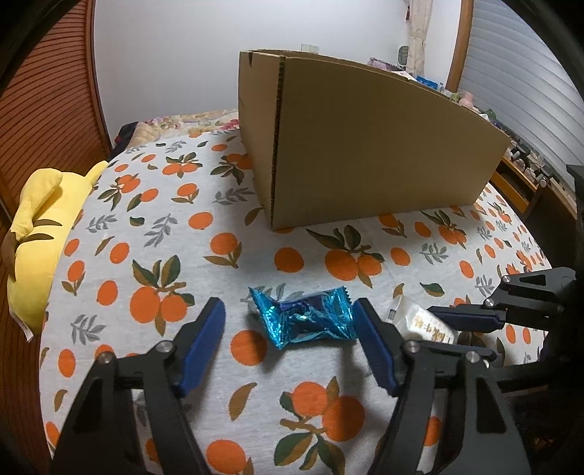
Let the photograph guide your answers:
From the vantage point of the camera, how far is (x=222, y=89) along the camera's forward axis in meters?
1.545

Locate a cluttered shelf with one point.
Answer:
(526,161)

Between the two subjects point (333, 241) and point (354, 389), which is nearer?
point (354, 389)

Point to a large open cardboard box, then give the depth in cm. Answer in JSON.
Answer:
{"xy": [365, 146], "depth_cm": 13.2}

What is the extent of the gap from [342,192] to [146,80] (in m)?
2.065

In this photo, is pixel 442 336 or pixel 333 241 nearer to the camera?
pixel 442 336

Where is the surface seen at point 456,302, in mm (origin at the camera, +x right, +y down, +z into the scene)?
(139, 50, 144)

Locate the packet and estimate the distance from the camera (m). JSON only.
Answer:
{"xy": [423, 323], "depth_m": 0.111}

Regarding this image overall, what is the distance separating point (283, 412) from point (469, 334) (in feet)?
0.489

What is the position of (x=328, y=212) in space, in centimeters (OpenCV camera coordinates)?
(3.0, -2.4, 17.5)

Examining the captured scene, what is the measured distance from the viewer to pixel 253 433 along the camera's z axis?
0.272 ft

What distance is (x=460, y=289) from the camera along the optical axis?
15.3cm

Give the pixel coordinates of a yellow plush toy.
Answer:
(40,234)

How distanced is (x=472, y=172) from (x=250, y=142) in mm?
253

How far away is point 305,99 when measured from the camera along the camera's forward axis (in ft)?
0.324

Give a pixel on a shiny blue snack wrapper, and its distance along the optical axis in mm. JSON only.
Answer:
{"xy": [305, 319], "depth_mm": 112}

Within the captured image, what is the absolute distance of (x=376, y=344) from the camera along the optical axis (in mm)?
83

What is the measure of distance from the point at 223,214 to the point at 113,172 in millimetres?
193

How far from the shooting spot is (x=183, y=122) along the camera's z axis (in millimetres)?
976

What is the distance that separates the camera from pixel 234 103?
1.684 m

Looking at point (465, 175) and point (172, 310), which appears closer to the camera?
point (172, 310)

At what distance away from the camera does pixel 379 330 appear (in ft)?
0.282
